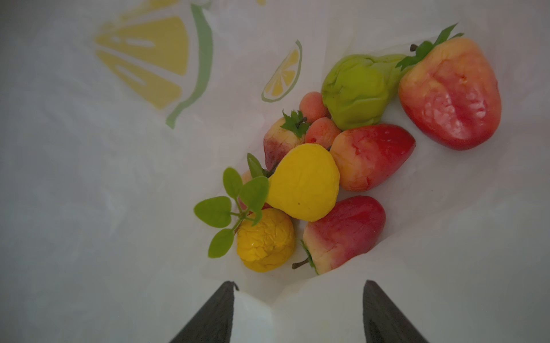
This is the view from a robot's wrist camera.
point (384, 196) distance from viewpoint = 17.5cm
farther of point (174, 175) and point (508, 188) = point (174, 175)
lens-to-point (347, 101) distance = 16.1cm
